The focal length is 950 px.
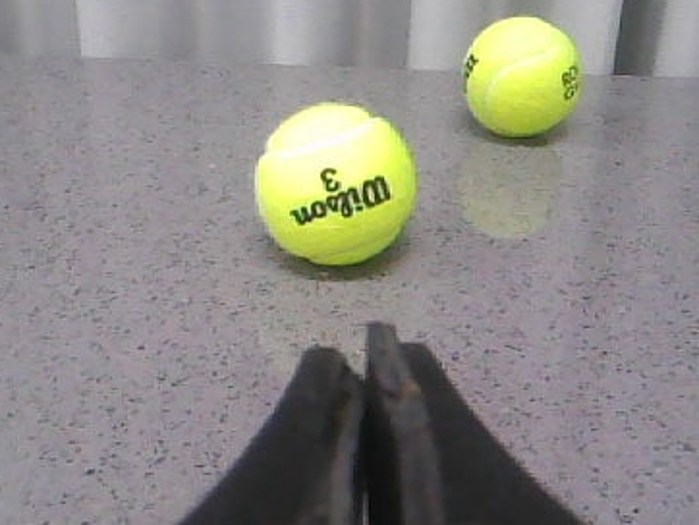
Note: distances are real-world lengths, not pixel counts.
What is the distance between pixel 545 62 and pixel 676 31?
0.198 metres

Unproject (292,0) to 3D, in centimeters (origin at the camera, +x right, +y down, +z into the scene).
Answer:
(-3.7, -16.8, 60.2)

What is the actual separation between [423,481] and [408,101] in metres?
0.509

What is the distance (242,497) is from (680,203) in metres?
0.412

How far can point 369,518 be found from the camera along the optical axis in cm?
11.3

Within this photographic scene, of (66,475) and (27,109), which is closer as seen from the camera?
(66,475)

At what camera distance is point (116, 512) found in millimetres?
270

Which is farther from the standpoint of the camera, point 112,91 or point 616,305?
point 112,91

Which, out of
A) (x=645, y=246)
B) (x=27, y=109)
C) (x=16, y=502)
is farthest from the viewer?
(x=27, y=109)

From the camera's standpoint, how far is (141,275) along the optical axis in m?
0.383

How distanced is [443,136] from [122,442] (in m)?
0.289

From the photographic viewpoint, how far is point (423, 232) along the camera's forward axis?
1.381ft

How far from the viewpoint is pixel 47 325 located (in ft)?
1.148

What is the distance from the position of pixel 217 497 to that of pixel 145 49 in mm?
586

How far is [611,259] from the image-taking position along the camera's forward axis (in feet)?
1.327

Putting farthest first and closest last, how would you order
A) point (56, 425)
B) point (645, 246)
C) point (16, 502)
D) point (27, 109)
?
1. point (27, 109)
2. point (645, 246)
3. point (56, 425)
4. point (16, 502)

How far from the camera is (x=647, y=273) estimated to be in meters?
0.395

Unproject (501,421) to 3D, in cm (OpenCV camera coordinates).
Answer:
(4.8, 5.1, 30.8)

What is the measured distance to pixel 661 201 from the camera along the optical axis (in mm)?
456

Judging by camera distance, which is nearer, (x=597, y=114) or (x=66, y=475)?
(x=66, y=475)

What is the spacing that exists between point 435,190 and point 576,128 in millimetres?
127

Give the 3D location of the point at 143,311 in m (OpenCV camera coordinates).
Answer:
(-0.077, 0.018, 0.359)

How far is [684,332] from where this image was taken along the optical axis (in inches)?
14.03
